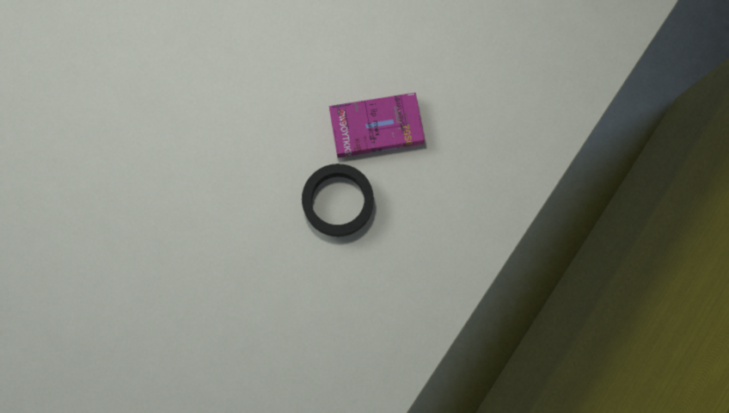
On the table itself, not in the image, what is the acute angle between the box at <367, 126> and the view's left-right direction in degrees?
around 10°
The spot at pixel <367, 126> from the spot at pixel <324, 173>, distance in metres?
around 0.095 m
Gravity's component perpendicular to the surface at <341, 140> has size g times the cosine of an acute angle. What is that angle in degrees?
around 0°
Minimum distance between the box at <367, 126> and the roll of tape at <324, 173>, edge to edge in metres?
around 0.015 m
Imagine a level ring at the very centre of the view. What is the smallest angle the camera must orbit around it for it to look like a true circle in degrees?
around 12°
